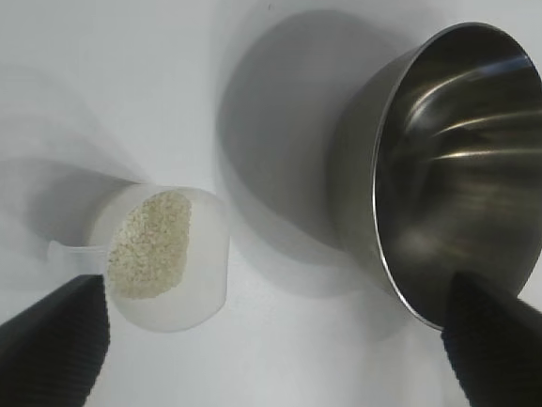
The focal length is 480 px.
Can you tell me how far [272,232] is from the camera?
375mm

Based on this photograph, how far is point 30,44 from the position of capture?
274 mm

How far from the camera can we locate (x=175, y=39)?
321 mm

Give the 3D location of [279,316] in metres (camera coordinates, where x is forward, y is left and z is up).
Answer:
(0.390, -0.007, -0.090)

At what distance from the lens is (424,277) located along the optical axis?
366 millimetres

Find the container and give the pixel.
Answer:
(455, 164)

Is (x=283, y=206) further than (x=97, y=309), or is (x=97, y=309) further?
(x=283, y=206)

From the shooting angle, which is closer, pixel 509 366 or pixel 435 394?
pixel 509 366

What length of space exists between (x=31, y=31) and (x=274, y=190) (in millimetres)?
190

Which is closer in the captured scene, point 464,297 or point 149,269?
point 464,297

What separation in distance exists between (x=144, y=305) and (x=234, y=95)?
15.8 centimetres

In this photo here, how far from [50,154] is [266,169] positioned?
150 mm

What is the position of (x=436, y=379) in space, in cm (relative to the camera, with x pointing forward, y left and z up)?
(51.0, -17.3, -18.3)

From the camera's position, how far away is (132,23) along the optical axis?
305 mm

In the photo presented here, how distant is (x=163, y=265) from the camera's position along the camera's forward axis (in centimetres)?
29.0

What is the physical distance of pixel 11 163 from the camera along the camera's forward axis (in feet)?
0.90

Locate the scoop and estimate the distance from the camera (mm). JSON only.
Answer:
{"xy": [164, 257], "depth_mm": 290}

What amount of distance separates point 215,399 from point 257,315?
0.222 feet

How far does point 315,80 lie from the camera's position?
1.270ft
